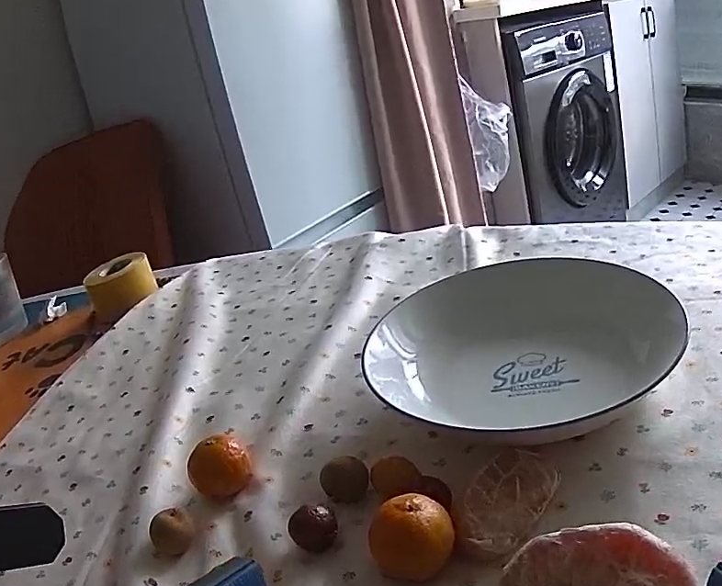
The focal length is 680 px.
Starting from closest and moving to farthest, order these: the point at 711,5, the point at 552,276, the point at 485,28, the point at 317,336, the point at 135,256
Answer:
the point at 552,276, the point at 317,336, the point at 135,256, the point at 485,28, the point at 711,5

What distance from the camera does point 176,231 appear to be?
53.77 inches

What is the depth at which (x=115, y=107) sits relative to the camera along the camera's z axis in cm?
134.3

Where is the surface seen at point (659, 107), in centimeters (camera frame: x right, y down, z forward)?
(108.6, -73.7, 234.4)

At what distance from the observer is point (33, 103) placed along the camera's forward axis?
135.4 centimetres

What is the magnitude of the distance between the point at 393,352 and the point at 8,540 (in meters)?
0.289

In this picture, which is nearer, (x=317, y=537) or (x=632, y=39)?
(x=317, y=537)

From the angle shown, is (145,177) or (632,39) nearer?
(145,177)

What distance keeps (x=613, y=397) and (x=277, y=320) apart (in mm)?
307

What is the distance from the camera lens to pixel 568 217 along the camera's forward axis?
193.6 cm

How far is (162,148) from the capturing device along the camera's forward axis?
4.213ft

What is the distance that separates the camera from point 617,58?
80.77 inches

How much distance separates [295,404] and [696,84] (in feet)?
8.768

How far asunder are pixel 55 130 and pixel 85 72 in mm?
145

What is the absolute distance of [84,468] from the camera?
45.4cm

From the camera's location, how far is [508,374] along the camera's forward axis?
0.417 metres

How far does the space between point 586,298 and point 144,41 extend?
105.1 centimetres

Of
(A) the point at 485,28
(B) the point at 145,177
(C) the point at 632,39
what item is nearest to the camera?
(B) the point at 145,177

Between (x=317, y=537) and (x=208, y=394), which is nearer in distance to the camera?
(x=317, y=537)

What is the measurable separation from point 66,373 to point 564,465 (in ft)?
1.503

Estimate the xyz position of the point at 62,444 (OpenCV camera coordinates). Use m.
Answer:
(-0.238, 0.108, 0.492)

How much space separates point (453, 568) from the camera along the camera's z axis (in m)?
0.292

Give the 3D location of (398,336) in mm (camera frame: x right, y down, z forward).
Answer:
(24, 29, 449)
